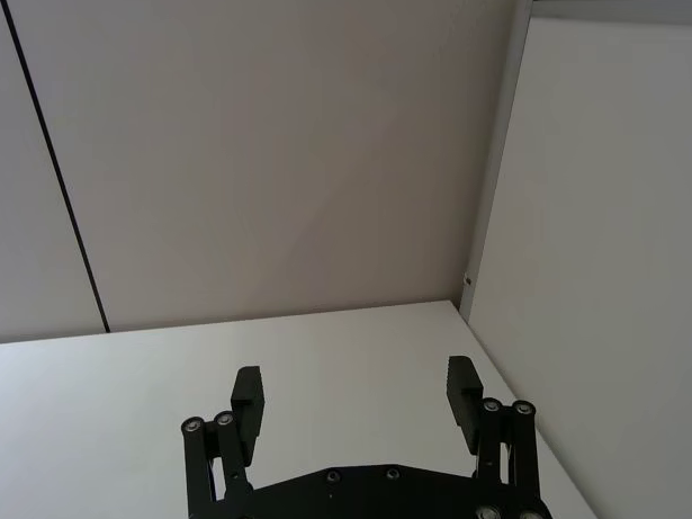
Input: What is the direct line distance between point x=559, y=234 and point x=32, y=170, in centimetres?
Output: approximately 48.2 cm
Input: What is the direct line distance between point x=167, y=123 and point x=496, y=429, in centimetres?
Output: approximately 39.4 cm
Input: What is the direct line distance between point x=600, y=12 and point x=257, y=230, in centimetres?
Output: approximately 35.8 cm
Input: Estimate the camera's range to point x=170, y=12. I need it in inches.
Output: approximately 14.6 in
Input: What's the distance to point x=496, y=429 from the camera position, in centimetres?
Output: approximately 13.8 cm
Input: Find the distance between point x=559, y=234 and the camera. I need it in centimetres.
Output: approximately 37.3 cm
